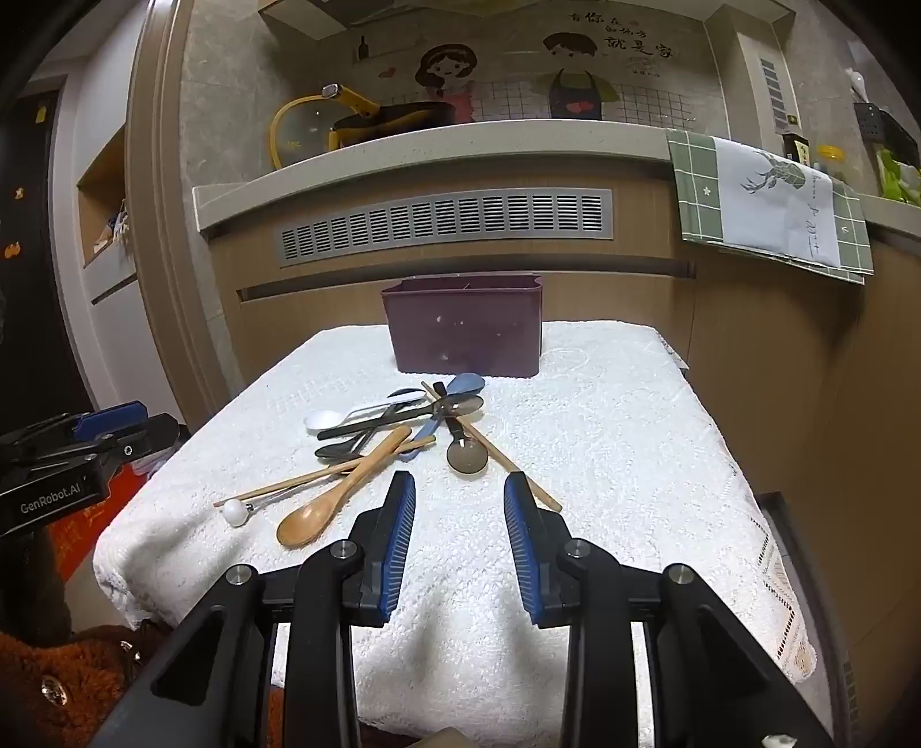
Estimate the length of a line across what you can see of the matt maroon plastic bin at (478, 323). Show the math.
Physical span ≈ 17.8 cm
Opposite edges: (388, 322), (541, 326)
Span in pixels = sqrt((541 - 388)^2 + (326 - 322)^2) = 153 px
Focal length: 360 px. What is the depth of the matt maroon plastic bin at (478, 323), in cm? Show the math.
Distance from the camera = focal length * physical span / span in pixels = 360 * 17.8 / 153 = 41.9 cm
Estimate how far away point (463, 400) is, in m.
0.335
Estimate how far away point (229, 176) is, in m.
0.595
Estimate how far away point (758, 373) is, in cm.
49.9
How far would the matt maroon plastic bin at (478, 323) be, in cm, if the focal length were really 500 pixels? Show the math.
Distance from the camera = focal length * physical span / span in pixels = 500 * 17.8 / 153 = 58.2 cm
